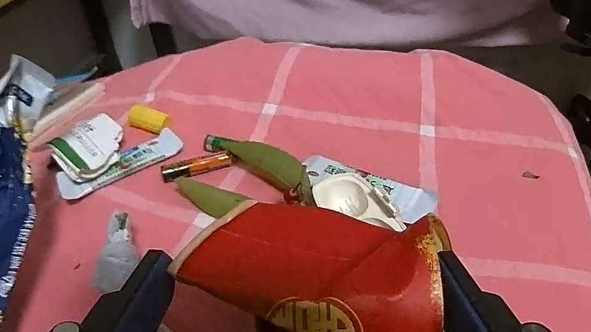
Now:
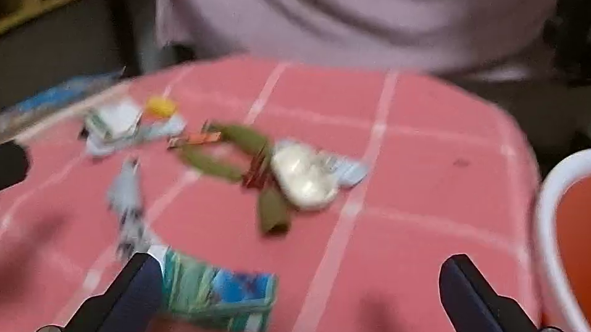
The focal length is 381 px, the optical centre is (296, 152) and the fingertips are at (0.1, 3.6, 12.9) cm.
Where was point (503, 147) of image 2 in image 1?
[567, 150]
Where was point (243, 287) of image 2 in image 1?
out of view
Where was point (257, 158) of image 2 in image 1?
[289, 194]
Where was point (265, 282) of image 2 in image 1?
out of view
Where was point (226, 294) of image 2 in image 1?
out of view
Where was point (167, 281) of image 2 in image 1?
out of view
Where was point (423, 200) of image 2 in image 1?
[505, 235]
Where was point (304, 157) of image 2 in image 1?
[355, 189]
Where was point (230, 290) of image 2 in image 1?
out of view
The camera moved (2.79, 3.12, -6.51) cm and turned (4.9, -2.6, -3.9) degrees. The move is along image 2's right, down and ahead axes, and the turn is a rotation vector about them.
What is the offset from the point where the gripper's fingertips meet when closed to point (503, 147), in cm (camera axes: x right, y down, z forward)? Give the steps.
In image 1: (567, 150)
Lens distortion: too large to triangulate
Depth ≈ 25.8 cm
Right of the camera ≈ 15.7 cm
Down from the camera ≈ -0.3 cm
Offset = (right, down, depth) - fingertips = (15.7, -0.3, 25.8) - (0.1, 3.6, 12.9) = (15.6, -3.9, 12.9) cm
Would the fingertips close on that exact spot? no
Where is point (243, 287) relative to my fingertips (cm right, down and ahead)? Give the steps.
In image 1: out of view, so can't triangulate
Depth ≈ 14.6 cm
Right of the camera ≈ -2.2 cm
Down from the camera ≈ 5.5 cm
Offset = (right, down, depth) - fingertips = (-2.2, 5.5, 14.6) - (0.1, 3.6, 12.9) = (-2.3, 1.9, 1.7) cm
Would the fingertips close on that exact spot? no
